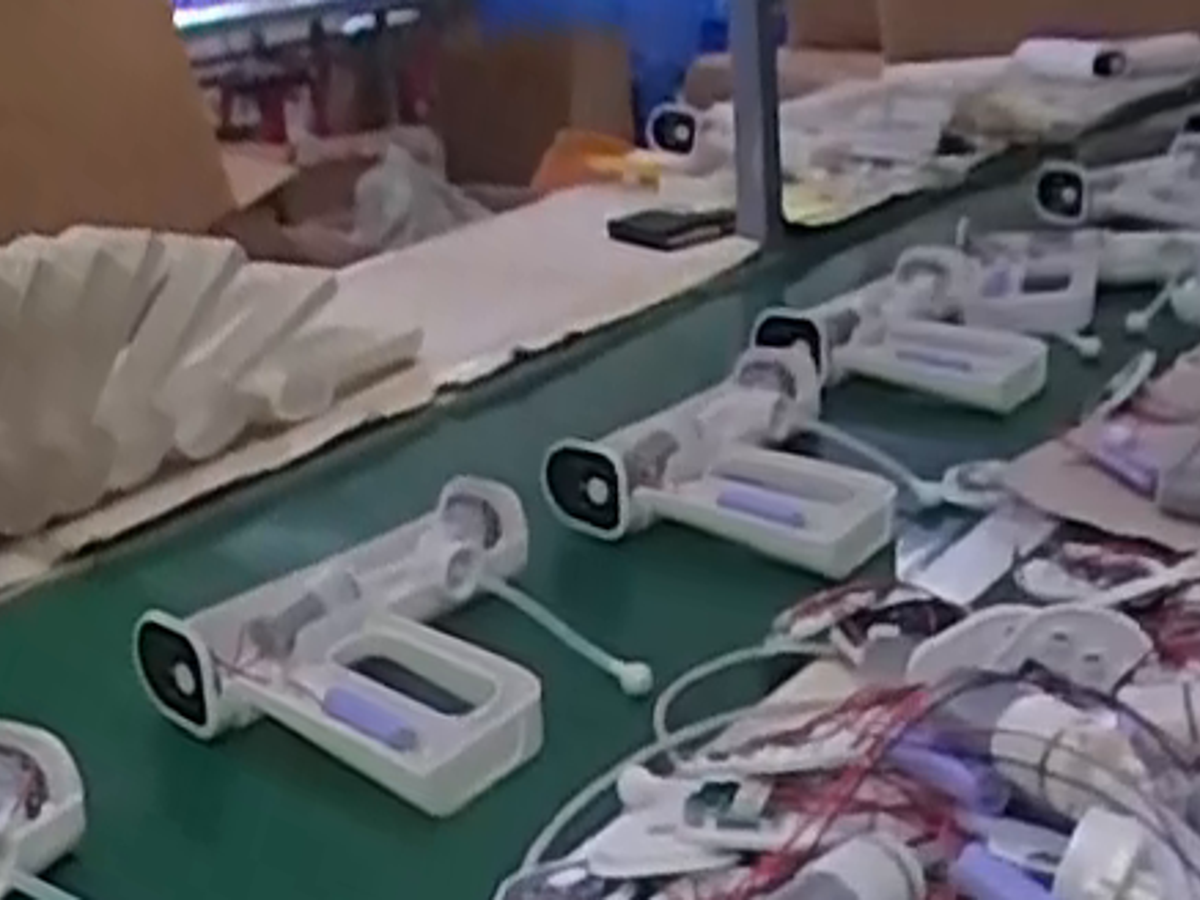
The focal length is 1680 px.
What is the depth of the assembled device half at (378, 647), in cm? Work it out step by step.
Edge pixels: (146, 696), (529, 532)
True size ~ 19.4 cm
Size in pixels = sqrt((529 - 146)**2 + (696 - 532)**2) = 417 px
Depth = focal length * true size / size in pixels = 1680 * 19.4 / 417 = 78.2 cm
